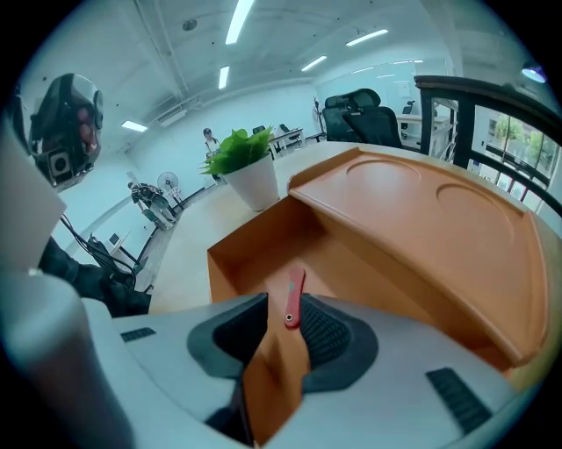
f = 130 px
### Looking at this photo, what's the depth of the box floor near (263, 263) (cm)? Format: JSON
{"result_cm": 17.1}

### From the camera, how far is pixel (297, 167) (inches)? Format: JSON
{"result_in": 17.2}

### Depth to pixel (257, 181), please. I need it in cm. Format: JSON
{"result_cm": 24.1}

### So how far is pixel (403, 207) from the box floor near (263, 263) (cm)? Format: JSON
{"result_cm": 16.4}

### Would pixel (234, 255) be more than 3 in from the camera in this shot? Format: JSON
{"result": true}

